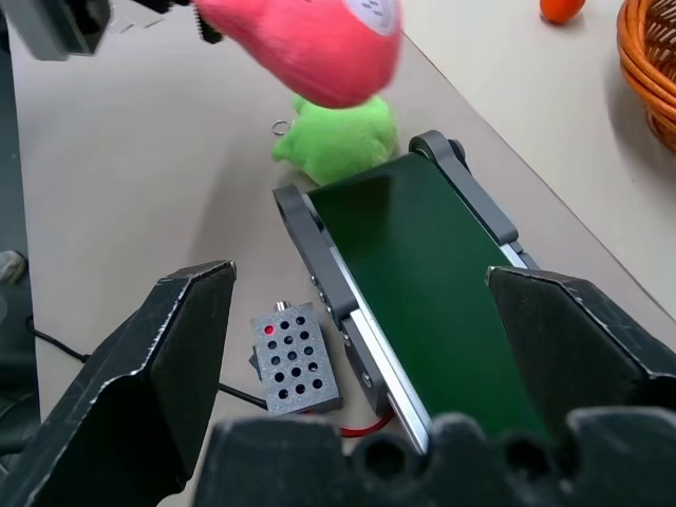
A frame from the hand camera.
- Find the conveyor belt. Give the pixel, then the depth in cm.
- 423,275, 22.9 cm
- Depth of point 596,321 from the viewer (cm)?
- Roughly 6.6 cm.
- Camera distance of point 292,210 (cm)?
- Roughly 25.2 cm.
